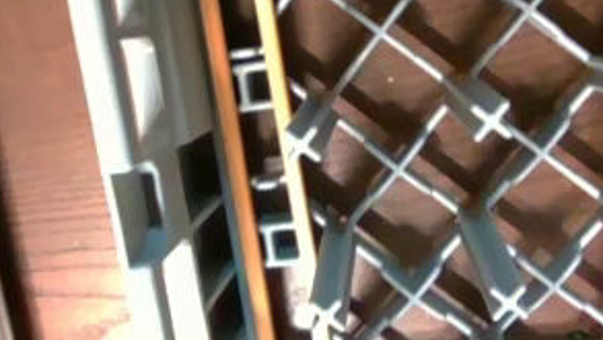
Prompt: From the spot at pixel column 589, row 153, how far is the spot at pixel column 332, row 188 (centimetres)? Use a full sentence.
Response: Taking depth into account, the spot at pixel column 589, row 153 and the spot at pixel column 332, row 188 are 10.4 centimetres apart.

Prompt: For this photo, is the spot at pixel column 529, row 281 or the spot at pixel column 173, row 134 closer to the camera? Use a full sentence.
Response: Of the spot at pixel column 529, row 281 and the spot at pixel column 173, row 134, the one in front from the camera's view is the spot at pixel column 173, row 134.

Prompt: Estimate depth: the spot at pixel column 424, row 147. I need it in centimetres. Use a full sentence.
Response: The distance between the camera and the spot at pixel column 424, row 147 comes out to 28.0 centimetres.

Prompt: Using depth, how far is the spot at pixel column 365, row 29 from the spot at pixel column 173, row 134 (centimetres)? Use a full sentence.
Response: The spot at pixel column 365, row 29 and the spot at pixel column 173, row 134 are 9.1 centimetres apart.

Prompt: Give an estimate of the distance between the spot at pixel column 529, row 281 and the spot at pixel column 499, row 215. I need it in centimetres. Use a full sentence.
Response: The Euclidean distance from the spot at pixel column 529, row 281 to the spot at pixel column 499, row 215 measures 3.0 centimetres.

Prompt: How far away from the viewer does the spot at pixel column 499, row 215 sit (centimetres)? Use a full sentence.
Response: From the viewpoint of this photo, the spot at pixel column 499, row 215 is 28.4 centimetres away.

